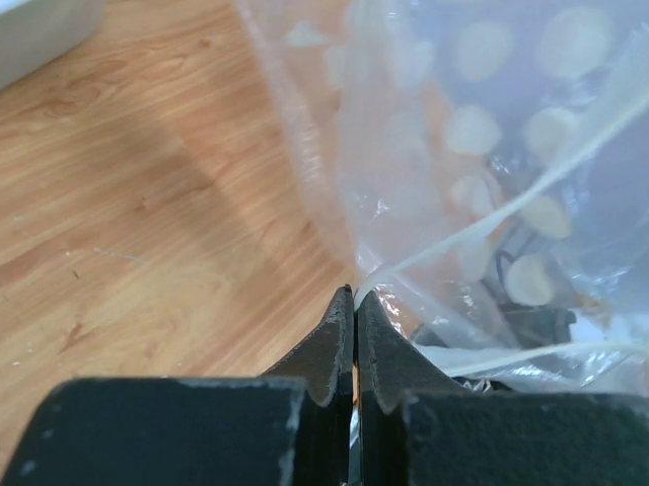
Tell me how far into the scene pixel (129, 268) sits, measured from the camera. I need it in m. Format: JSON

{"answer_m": 0.364}

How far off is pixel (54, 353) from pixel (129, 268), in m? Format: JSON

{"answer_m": 0.079}

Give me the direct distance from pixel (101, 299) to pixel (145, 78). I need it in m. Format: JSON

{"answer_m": 0.199}

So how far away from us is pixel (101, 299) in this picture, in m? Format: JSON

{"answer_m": 0.350}

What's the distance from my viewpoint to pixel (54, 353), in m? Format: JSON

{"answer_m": 0.328}

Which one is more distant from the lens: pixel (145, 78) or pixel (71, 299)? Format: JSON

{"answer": "pixel (145, 78)"}

